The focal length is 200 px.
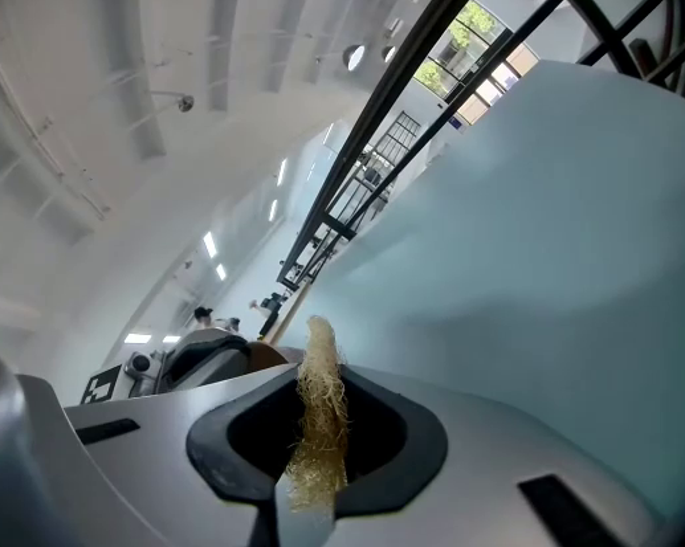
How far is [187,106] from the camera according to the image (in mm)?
1290

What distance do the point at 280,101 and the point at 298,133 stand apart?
91.6 cm

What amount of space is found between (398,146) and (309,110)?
7.872 feet

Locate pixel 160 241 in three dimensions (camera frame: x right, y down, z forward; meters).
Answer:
(-2.220, -0.380, 1.890)

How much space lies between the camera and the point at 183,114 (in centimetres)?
191.0

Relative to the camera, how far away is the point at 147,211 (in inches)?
71.90

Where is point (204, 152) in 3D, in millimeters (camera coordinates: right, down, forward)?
(-2070, -1847, 2353)

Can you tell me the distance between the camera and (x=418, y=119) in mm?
5189

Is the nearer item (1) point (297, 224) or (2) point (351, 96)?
(2) point (351, 96)

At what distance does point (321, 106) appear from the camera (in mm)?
3813

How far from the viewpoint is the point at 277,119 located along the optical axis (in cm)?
315.5

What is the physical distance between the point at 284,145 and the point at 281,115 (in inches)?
31.17

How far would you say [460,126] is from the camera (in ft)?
15.93

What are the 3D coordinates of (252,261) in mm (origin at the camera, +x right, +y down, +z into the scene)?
(-3012, -390, 6315)

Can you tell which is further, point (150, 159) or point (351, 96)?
point (351, 96)

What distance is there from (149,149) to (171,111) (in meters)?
0.61

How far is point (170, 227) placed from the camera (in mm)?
1981

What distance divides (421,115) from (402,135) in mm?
1321

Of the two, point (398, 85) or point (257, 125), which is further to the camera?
point (257, 125)

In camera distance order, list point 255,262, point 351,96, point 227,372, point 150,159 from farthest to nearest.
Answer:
point 255,262
point 351,96
point 150,159
point 227,372

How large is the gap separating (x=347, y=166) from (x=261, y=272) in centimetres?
613.4

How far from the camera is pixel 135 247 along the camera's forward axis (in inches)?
67.40

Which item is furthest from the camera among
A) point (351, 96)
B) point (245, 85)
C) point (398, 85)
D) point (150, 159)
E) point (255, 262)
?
point (255, 262)
